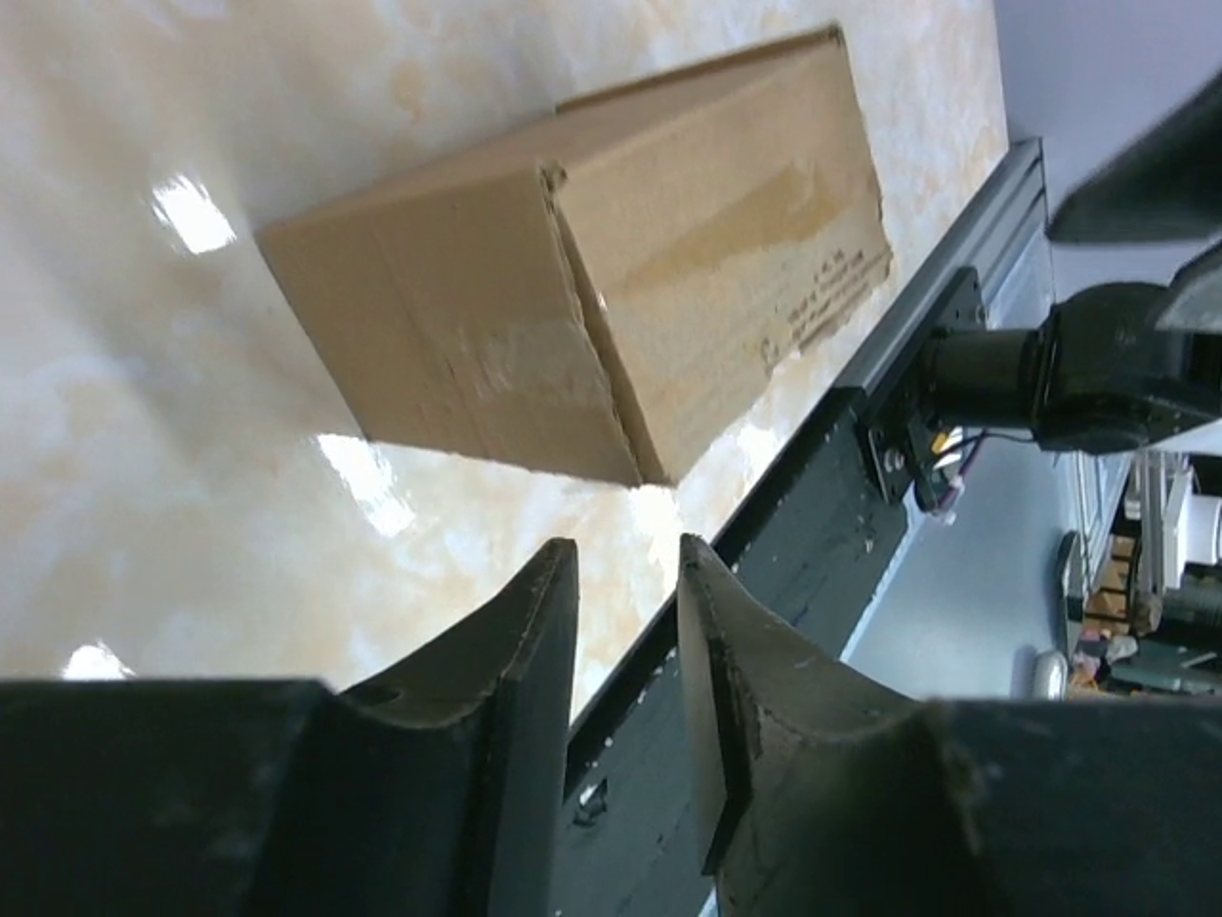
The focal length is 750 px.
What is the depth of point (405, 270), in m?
0.15
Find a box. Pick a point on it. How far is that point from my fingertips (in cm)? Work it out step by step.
Where the fingertips would meet: pixel (625, 556), depth ≈ 14.9 cm
Box: pixel (575, 295), depth ≈ 12.5 cm
Forward = object depth − fingertip depth = 12.5 − 14.9 = -2.4 cm
Right of the fingertips ≈ -0.8 cm
Down from the fingertips ≈ -4.7 cm
Total distance = √(forward² + right² + down²) = √((-2.4)² + (-0.8)² + (-4.7)²) = 5.3 cm
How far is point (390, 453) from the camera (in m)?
0.21
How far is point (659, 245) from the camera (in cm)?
13.4
